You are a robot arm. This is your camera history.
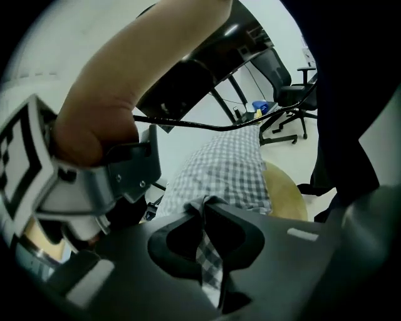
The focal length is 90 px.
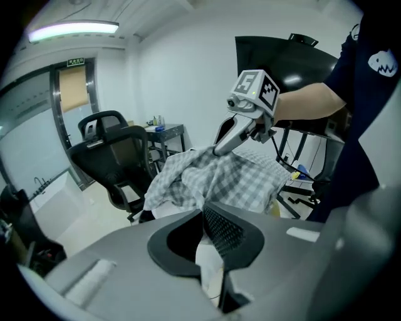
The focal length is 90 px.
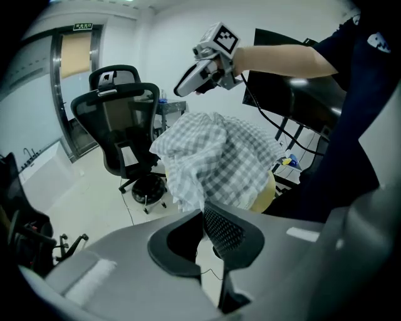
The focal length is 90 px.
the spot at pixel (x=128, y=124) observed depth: 19 inches
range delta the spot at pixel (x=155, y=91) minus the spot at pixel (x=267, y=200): 4 inches
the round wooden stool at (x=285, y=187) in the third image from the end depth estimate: 10 inches
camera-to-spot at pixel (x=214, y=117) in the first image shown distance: 42 inches
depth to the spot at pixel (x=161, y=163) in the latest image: 55 inches
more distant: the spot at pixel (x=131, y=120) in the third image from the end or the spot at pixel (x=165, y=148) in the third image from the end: the spot at pixel (x=165, y=148) in the third image from the end
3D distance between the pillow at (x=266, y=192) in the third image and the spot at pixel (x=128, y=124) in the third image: 33 inches
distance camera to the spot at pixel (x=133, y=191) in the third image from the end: 3 inches
